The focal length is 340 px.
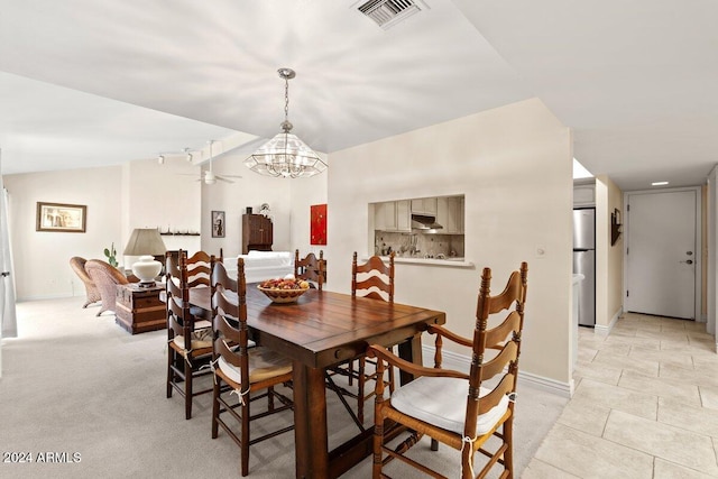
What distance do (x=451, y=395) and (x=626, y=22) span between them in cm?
177

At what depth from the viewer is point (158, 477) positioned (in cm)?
177

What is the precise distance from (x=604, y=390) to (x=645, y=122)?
2.13 metres

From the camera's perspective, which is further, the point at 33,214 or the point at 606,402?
the point at 33,214

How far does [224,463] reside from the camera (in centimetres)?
187

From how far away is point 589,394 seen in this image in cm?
275

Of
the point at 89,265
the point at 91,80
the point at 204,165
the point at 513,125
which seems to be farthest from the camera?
the point at 204,165

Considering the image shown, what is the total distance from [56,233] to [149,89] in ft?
20.8

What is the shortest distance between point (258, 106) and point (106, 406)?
2.64m

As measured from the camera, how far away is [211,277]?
6.66 feet

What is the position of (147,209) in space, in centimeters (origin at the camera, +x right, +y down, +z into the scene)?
(-461, -66, 744)

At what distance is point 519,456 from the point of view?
1.97 meters

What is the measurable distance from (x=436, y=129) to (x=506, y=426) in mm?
2714

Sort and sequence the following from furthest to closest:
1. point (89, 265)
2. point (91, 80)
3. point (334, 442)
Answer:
1. point (89, 265)
2. point (91, 80)
3. point (334, 442)

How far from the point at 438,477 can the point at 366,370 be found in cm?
178

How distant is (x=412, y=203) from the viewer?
5.02 meters

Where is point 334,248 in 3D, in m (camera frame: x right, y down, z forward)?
(-0.32, 0.12, 4.57)

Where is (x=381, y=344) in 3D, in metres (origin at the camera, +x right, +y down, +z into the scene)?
(0.12, 0.56, 1.82)

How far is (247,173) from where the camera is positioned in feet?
30.9

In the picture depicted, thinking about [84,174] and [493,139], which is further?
[84,174]

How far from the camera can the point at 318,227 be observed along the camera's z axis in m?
9.34

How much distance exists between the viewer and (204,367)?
3.11 m

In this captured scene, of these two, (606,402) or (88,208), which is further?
(88,208)
